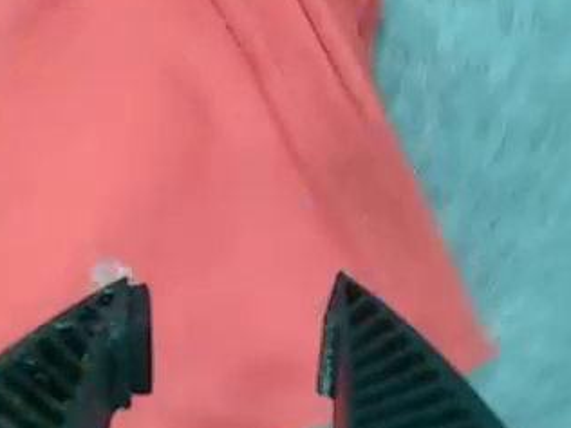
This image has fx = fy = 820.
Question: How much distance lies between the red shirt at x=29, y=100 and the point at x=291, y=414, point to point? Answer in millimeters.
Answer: Just about 106 mm.

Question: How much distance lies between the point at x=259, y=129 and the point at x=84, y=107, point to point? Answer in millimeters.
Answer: Just about 44 mm.

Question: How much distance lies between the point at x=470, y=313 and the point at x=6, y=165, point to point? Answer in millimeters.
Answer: Just about 126 mm.

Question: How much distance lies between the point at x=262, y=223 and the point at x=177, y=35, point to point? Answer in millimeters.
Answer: Just about 52 mm.

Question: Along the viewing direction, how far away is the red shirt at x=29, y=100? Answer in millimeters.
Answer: Maybe 194 mm.

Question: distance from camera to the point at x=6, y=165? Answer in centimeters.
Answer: Somewhere near 19.6 cm.

